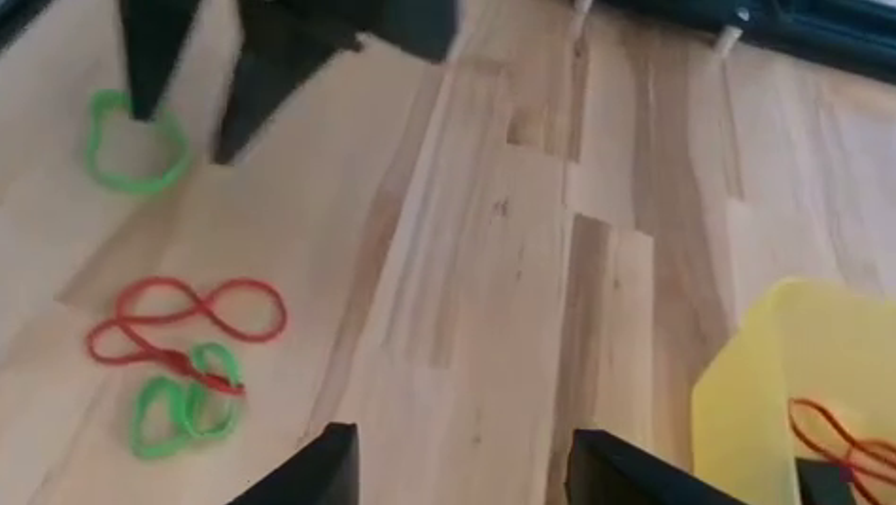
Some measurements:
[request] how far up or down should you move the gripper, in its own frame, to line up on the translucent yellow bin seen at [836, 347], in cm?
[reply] down 3.6
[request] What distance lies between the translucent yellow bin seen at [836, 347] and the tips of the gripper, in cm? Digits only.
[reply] 22.2
